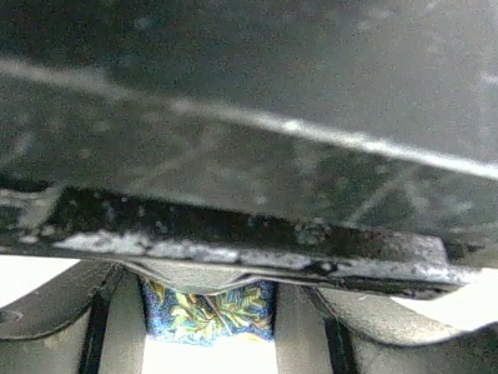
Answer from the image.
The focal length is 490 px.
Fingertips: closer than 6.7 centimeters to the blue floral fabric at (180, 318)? yes
